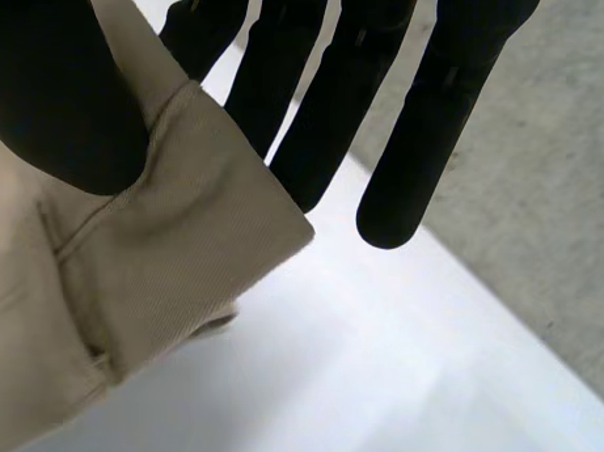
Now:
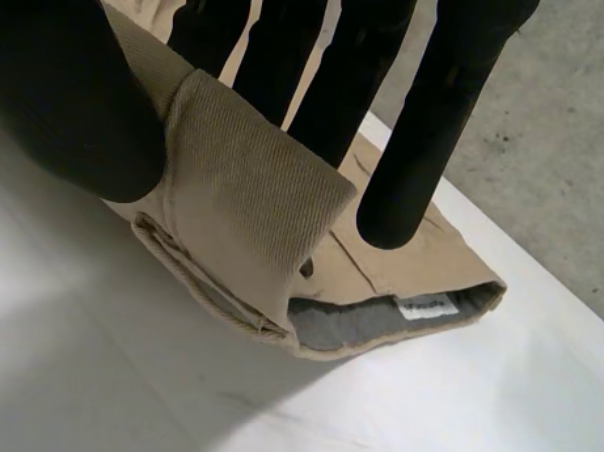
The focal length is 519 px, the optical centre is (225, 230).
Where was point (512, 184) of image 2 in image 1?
[462, 203]
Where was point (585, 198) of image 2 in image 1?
[538, 221]
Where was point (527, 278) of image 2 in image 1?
[464, 309]
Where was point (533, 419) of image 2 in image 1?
out of view
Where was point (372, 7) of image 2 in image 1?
on the gripper
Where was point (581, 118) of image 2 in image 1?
[532, 133]
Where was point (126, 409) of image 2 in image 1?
out of view
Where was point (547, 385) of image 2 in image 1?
[439, 438]
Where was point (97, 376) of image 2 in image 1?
out of view
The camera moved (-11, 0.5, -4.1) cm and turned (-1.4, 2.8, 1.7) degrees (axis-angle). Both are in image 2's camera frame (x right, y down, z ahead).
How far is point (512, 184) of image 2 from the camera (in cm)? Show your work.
In image 1: (462, 203)
Lens distortion: small
Corrected for the turn = (462, 203) rotated by (1.4, -2.8, -1.7) degrees = (431, 184)
Shift in x = 431 − 512 = -81 px
Pixels from centre = 431 − 225 = 206 px
Depth = (focal length × move right − pixels from centre × move ahead) / shift = (519 × (-11) − 206 × (-4.1)) / (-81) = (-5709 − (-844.6)) / (-81) = -4864.4 / (-81) = 60.1 cm
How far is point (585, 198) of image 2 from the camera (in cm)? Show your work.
In image 1: (538, 221)
Lens distortion: small
Corrected for the turn = (538, 221) rotated by (1.4, -2.8, -1.7) degrees = (504, 200)
Shift in x = 504 − 585 = -81 px
Pixels from centre = 504 − 225 = 279 px
Depth = (focal length × move right − pixels from centre × move ahead) / shift = (519 × (-11) − 279 × (-4.1)) / (-81) = (-5709 − (-1143.9)) / (-81) = -4565.1 / (-81) = 56.4 cm
